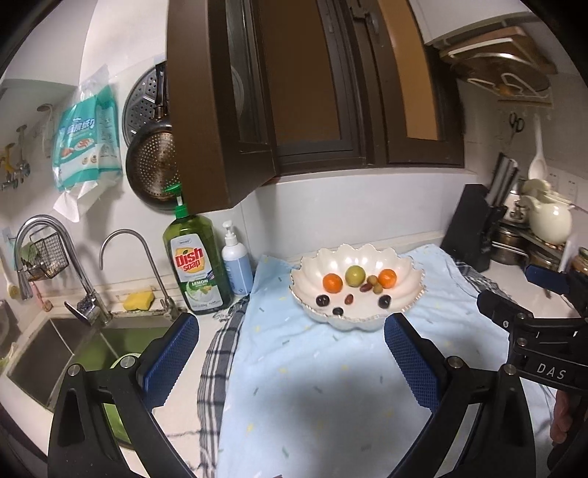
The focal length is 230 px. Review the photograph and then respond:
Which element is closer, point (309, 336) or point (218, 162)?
point (218, 162)

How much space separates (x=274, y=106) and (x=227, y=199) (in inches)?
19.48

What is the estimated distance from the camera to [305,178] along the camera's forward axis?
1.704 feet

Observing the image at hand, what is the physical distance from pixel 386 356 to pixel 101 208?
2.505 ft

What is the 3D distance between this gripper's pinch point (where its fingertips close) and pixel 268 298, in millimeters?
405

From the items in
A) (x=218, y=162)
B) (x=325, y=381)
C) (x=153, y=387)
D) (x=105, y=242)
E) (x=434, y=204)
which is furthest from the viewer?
(x=434, y=204)

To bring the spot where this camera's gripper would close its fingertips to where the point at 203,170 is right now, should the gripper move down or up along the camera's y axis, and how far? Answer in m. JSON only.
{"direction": "up", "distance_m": 0.121}

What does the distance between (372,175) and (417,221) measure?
212 mm

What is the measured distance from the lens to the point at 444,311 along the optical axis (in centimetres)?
38.1

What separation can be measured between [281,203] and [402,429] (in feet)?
1.666

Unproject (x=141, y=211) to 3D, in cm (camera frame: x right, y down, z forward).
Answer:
(-38.6, -9.9, 48.4)

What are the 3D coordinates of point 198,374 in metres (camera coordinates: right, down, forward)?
(-0.164, 0.219, 0.331)

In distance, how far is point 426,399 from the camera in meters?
0.061

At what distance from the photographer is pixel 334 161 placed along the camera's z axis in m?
0.634

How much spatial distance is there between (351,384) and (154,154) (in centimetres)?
57.7

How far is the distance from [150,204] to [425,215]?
0.753m

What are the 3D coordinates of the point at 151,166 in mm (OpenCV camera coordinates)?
(-310, -185, 406)

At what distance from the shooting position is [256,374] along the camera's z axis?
1.069 feet

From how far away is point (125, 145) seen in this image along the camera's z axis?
406 millimetres

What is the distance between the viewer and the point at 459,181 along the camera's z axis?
55.8 centimetres

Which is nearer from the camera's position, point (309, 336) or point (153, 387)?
point (153, 387)

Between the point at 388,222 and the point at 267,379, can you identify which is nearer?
the point at 267,379

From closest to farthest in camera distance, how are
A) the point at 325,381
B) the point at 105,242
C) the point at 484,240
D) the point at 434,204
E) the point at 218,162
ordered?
the point at 218,162 → the point at 325,381 → the point at 105,242 → the point at 484,240 → the point at 434,204

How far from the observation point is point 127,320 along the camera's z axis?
499 millimetres

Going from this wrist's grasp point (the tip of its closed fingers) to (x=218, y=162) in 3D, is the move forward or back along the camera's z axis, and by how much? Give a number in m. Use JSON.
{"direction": "forward", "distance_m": 0.085}

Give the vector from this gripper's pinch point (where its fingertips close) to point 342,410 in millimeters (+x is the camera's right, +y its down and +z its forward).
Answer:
(72, 189, 121)

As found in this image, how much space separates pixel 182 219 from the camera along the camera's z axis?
424mm
